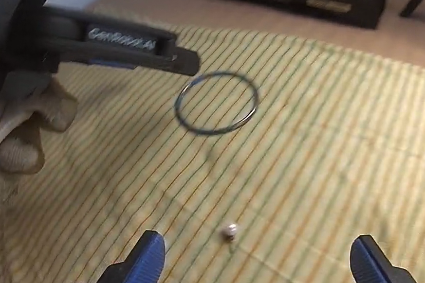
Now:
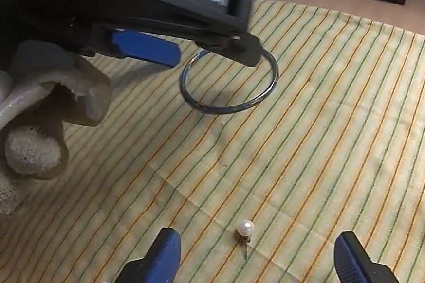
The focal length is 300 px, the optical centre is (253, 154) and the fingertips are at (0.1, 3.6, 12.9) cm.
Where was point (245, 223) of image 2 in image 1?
[230, 225]
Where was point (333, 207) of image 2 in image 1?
[302, 210]
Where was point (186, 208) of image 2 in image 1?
[182, 214]
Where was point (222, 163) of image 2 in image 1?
[211, 176]
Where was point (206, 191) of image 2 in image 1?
[198, 199]
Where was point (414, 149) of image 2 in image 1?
[374, 161]
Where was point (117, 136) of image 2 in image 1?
[122, 154]
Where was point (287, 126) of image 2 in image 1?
[266, 145]
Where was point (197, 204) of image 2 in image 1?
[191, 211]
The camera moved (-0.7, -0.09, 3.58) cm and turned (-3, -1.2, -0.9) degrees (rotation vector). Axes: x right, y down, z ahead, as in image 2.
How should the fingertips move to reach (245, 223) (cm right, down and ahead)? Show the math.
In image 1: (230, 225)
Lens distortion: small
Corrected for the turn = (230, 225) rotated by (3, 1.2, 0.9) degrees = (236, 208)
Shift in y = 208 - 223 = -15 px
Pixels from centre = 208 - 154 = 54 px
Depth = (focal length · move down - pixels from centre · move ahead) / shift = (300 · (-0.09) - 54 · 3.58) / (-15) = (-27 - 193.32) / (-15) = -220.32 / (-15) = 14.7 cm
Right of the camera = (x - centre x) · depth / focal length = (245 - 253) · 14.7 / 300 = -0.4 cm
Down from the camera = (y - centre y) · depth / focal length = (223 - 154) · 14.7 / 300 = 3.4 cm
Offset = (right, down, depth) - fingertips = (-0.4, 3.4, 14.7) - (0.1, 3.6, 12.9) = (-0.5, -0.2, 1.8) cm
Is that point where the fingertips would close? no
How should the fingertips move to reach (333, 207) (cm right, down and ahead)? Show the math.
In image 1: (302, 210)
Lens distortion: small
Corrected for the turn = (302, 210) rotated by (3, 1.2, 0.9) degrees = (307, 195)
Shift in x = 307 - 333 = -26 px
Pixels from centre = 307 - 253 = 54 px
Depth = (focal length · move right - pixels from centre · move ahead) / shift = (300 · (-0.7) - 54 · 3.58) / (-26) = (-210 - 193.32) / (-26) = -403.32 / (-26) = 15.5 cm
Right of the camera ≈ 4.3 cm
Down from the camera ≈ 2.8 cm
Offset = (right, down, depth) - fingertips = (4.3, 2.8, 15.5) - (0.1, 3.6, 12.9) = (4.2, -0.8, 2.6) cm
Is that point where the fingertips would close? no
